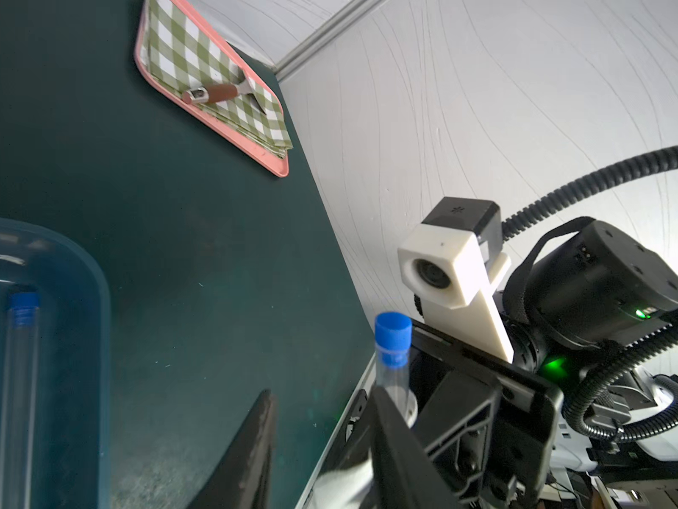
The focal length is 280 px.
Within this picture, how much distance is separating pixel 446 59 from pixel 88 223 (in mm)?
682

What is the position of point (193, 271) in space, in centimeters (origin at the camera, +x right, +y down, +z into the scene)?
(-17.7, 1.8, 33.4)

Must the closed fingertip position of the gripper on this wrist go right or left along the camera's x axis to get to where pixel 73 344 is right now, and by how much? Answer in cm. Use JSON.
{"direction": "left", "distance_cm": 18.6}

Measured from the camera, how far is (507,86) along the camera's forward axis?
1.889 feet

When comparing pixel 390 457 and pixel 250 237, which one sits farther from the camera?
pixel 250 237

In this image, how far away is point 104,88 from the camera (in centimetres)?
30.1

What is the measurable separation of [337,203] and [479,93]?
0.377m

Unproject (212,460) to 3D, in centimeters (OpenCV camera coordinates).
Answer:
(-13.1, 19.7, 29.0)

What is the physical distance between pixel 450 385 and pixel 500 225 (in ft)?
0.260

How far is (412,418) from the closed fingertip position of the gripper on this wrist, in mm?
64

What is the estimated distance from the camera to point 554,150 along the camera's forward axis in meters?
0.569

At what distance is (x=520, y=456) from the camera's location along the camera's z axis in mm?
151

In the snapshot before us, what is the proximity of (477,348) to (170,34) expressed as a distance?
0.538 metres

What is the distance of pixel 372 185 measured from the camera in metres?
0.706

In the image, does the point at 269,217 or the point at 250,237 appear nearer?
the point at 250,237

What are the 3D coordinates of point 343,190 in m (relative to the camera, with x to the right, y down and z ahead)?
(0.010, -0.156, 0.734)

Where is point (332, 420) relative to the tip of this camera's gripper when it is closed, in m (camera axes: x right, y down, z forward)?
(-0.007, 0.212, 0.391)

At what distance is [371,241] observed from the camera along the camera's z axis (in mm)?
732

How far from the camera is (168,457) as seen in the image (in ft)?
0.839

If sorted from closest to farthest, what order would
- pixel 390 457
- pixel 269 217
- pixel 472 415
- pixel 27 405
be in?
1. pixel 390 457
2. pixel 472 415
3. pixel 27 405
4. pixel 269 217

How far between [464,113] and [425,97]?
90 millimetres

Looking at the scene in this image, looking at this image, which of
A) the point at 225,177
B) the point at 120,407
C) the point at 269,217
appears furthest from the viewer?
the point at 269,217

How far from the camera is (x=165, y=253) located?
0.309 meters

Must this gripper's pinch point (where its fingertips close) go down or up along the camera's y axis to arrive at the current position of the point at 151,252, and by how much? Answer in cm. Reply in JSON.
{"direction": "up", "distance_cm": 5.0}

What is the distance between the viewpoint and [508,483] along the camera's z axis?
5.85 inches

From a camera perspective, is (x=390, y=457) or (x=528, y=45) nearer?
(x=390, y=457)

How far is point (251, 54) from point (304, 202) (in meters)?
0.349
